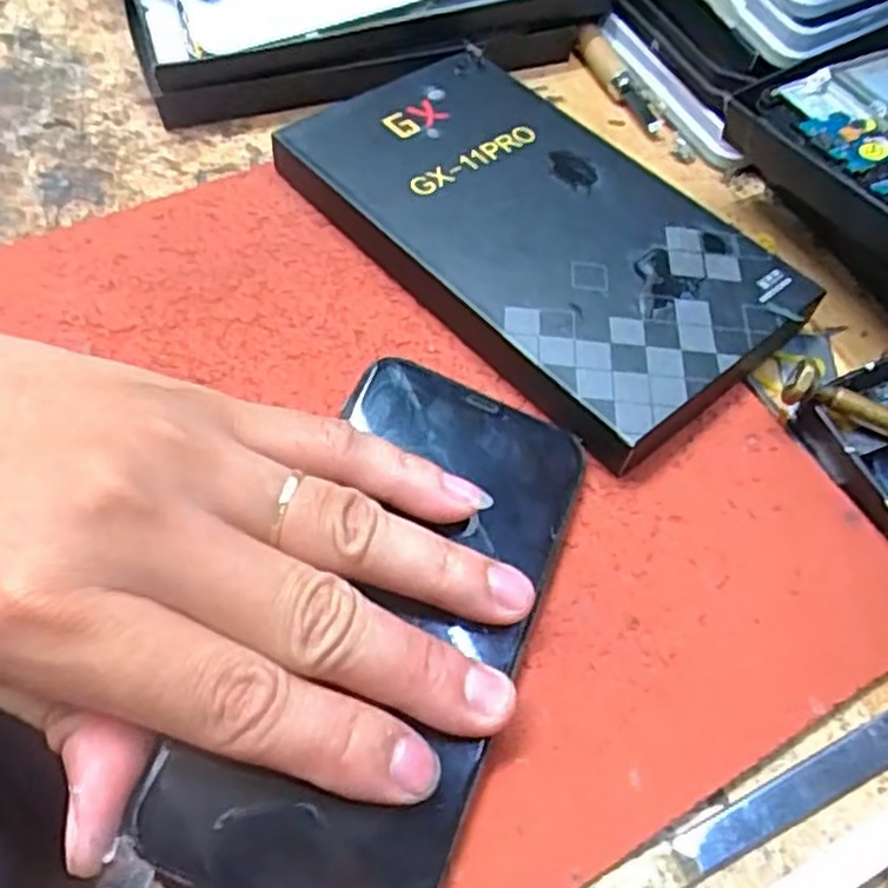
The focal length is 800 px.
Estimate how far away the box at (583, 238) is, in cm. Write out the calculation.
Endpoints: (374, 90), (724, 393)
Actual span ≈ 15.6 cm
Span in the image = √((724 - 374)² + (393 - 90)²) = 463 px
Depth = focal length × actual span / span in the image = 800 × 15.6 / 463 = 27.0 cm
